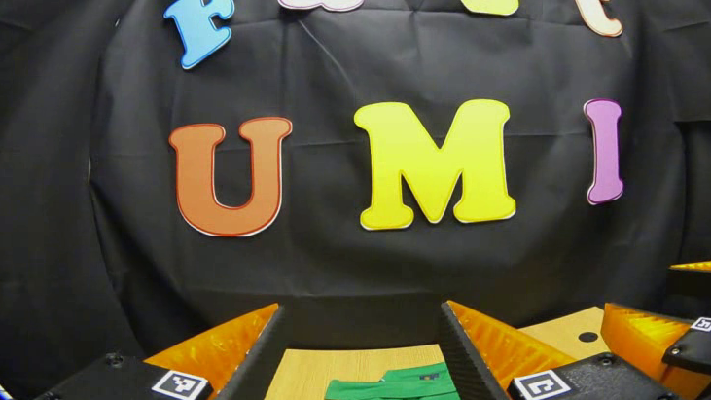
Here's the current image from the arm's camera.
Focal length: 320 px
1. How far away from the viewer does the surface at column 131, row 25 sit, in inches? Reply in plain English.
The surface at column 131, row 25 has a depth from the camera of 24.2in.
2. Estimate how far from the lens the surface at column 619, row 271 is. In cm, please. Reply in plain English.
The surface at column 619, row 271 sits 61.8cm from the camera.
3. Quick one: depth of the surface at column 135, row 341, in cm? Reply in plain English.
From where the picture was taken, the surface at column 135, row 341 is about 62.2cm away.
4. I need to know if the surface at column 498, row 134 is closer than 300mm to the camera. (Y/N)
N.
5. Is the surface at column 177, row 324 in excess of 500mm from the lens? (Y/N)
Y.
